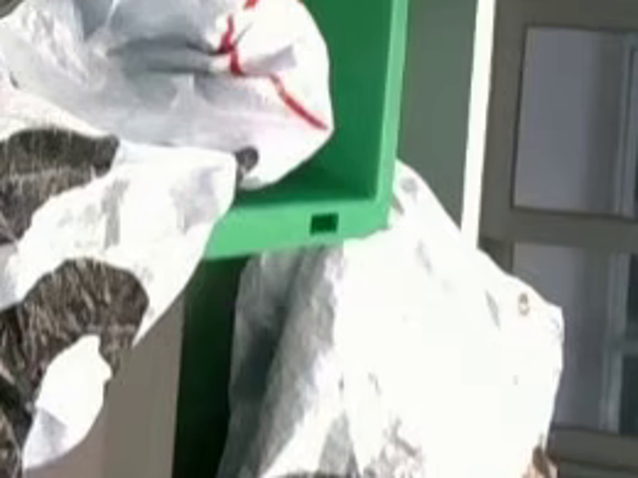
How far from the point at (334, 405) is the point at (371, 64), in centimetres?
17.9 centimetres.
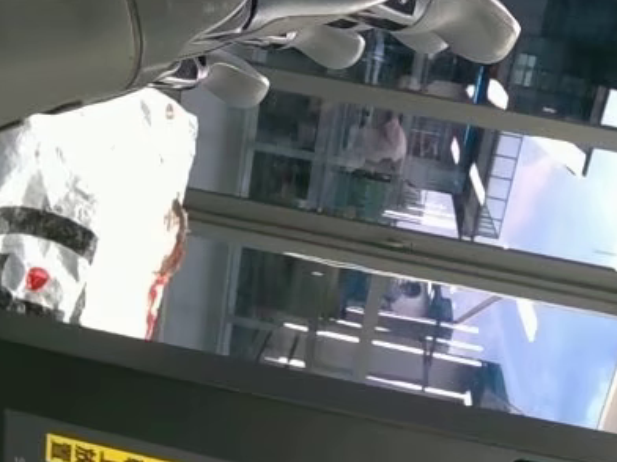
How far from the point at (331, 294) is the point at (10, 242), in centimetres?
204.4 centimetres.
